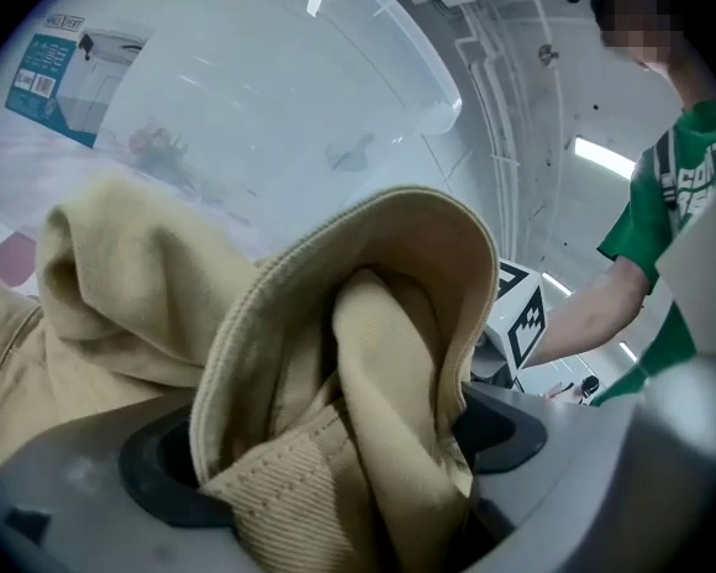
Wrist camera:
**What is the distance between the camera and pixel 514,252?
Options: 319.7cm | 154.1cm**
319.7cm

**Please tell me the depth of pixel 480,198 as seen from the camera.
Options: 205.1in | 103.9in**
103.9in

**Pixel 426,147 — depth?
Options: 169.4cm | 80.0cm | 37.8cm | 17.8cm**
169.4cm

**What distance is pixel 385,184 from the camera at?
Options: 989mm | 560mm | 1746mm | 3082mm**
1746mm

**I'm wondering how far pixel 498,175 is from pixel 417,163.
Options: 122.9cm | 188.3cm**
122.9cm

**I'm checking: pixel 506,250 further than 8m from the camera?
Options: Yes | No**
No

